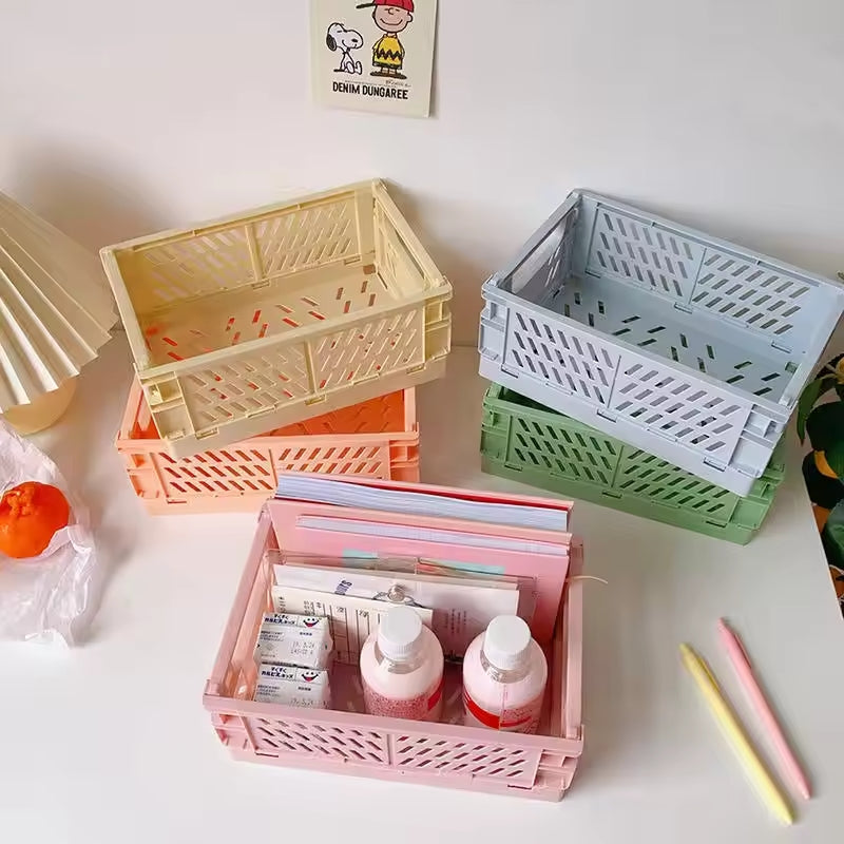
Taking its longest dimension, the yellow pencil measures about 14.3 centimetres.
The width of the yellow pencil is 1.2 centimetres.
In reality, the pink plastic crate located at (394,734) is 24.7 centimetres wide.
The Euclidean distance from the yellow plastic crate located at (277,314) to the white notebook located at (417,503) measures 25.7 centimetres.
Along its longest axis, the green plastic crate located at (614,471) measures 22.6 centimetres.
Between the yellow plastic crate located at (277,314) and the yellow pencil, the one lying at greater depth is the yellow plastic crate.
